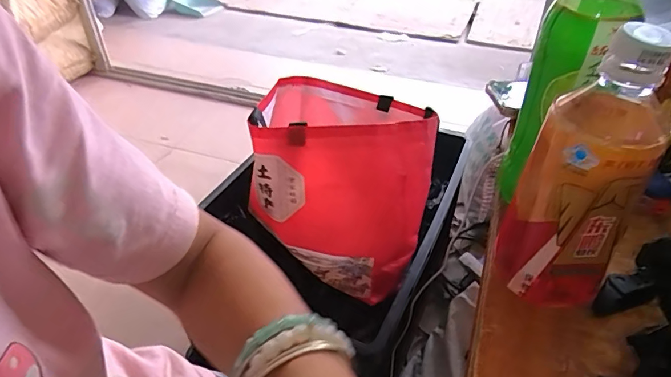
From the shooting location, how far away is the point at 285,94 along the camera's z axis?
0.783 metres

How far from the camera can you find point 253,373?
20.4 centimetres

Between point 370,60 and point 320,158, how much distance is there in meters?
1.573

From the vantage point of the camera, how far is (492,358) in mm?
295

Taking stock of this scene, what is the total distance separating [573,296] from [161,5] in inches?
108.54

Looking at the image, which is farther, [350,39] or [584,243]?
[350,39]

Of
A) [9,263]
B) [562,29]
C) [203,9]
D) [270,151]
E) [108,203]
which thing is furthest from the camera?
[203,9]

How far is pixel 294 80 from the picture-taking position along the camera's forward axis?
759 millimetres

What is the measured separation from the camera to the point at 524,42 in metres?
2.085

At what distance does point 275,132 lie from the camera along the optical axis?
0.621 metres

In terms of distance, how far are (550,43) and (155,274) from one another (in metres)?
0.305

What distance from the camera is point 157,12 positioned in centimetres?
253.4

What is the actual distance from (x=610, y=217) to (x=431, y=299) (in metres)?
0.819

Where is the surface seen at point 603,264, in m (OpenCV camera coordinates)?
(0.172, 0.049, 0.290)

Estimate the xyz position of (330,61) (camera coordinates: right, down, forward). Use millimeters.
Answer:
(-26, -601, 2155)

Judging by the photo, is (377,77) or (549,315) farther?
(377,77)

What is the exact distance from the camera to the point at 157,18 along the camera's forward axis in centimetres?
247.6

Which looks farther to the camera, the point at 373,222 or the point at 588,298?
the point at 373,222

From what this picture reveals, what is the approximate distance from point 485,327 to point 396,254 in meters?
0.411

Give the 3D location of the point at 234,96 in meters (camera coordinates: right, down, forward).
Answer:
(-0.399, -0.365, 1.801)

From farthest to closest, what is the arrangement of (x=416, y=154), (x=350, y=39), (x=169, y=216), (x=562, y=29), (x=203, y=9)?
(x=203, y=9)
(x=350, y=39)
(x=416, y=154)
(x=562, y=29)
(x=169, y=216)

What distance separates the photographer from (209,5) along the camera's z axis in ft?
8.468

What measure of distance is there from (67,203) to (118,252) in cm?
3.8
